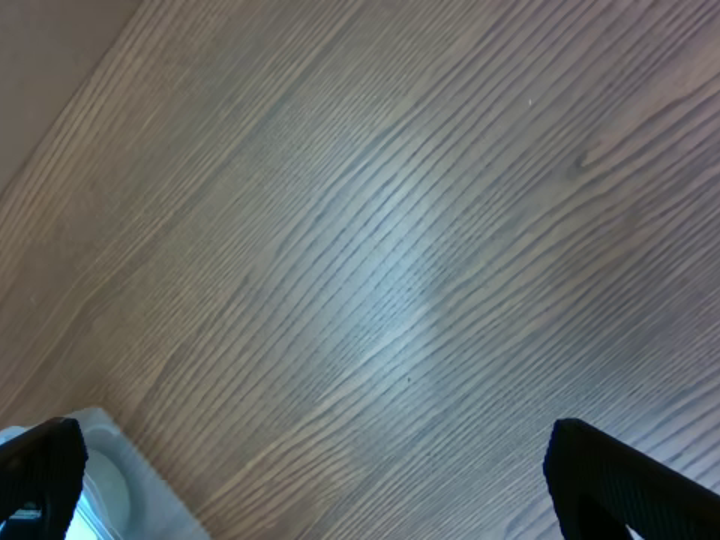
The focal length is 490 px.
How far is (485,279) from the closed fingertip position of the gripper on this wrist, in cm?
30.5

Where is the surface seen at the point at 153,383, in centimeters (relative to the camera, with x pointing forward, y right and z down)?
(44.2, -19.5, 10.7)

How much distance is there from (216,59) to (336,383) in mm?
299

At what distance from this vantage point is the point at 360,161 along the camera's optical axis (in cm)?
39.4

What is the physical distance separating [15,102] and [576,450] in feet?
1.652

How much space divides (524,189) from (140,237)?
334 mm

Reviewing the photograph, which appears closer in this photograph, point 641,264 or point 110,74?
point 641,264

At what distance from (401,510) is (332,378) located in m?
0.119

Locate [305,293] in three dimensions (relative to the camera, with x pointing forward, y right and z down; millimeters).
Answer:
(408, -47, 20)

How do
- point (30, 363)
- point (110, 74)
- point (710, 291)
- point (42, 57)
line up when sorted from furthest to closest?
point (30, 363)
point (110, 74)
point (42, 57)
point (710, 291)

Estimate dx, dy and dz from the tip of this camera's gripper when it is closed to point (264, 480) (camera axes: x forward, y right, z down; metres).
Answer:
(0.329, -0.074, 0.152)

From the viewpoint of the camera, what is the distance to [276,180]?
1.340ft

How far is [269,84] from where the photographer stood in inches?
16.00

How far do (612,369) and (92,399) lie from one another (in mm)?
457

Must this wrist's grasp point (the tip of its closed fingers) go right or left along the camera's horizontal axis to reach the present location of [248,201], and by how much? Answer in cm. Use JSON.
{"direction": "left", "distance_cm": 8.7}

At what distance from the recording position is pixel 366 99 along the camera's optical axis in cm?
39.1

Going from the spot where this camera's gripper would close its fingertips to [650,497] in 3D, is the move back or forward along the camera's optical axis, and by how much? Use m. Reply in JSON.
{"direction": "back", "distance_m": 0.023}

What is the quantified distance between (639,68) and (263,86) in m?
0.280

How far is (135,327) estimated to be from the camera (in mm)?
443

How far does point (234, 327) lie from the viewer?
1.386ft

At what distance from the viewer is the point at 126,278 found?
0.443 metres

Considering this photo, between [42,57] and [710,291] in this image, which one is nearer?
[710,291]

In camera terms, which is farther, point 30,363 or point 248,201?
point 30,363

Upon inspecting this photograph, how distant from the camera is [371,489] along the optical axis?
405 mm

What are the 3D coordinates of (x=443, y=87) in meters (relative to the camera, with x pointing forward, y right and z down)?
(0.379, 0.062, -0.139)

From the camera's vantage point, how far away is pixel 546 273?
0.372 meters

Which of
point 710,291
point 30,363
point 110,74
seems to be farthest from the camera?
point 30,363
